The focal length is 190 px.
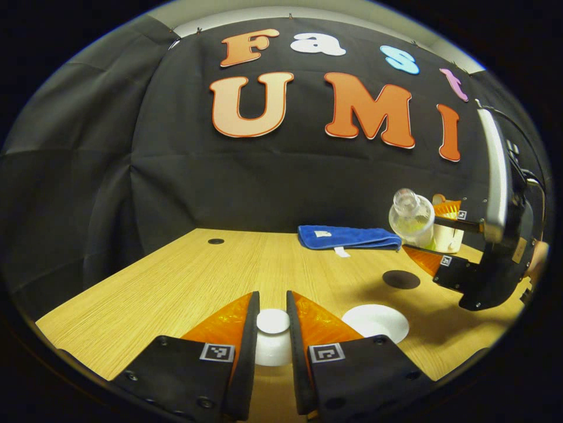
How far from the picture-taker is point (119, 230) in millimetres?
520

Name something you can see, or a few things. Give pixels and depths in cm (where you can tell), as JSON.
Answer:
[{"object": "dark round coaster", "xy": [401, 279], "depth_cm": 35.1}, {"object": "white teacup lid", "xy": [272, 319], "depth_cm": 10.0}, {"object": "folded blue cloth", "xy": [348, 237], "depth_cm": 61.6}, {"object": "open white teacup", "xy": [376, 321]}]

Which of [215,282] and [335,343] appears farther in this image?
[215,282]

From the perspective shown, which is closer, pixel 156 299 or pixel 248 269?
pixel 156 299

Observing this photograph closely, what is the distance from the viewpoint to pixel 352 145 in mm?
608

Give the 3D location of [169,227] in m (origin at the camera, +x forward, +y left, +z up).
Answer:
(0.677, 0.462, -0.074)

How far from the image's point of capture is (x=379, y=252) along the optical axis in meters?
0.535

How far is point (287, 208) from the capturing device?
69.0 centimetres

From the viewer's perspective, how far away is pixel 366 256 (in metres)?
0.508

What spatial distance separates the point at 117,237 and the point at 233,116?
67.7cm

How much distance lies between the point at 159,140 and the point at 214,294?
0.661m

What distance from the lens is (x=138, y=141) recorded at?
0.546 m

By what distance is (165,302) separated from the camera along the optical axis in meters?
0.238

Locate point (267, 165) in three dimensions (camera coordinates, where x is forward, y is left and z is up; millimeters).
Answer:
(638, 47, 181)

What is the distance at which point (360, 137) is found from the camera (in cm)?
59.5

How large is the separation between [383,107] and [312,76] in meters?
0.295

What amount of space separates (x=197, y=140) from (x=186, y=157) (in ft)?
0.270

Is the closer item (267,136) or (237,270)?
(237,270)
